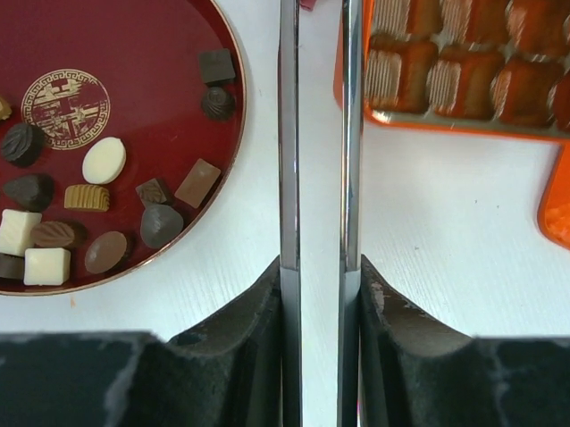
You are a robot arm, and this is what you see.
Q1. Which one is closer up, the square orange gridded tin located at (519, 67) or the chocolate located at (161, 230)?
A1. The square orange gridded tin.

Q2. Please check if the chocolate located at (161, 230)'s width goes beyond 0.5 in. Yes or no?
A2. Yes.

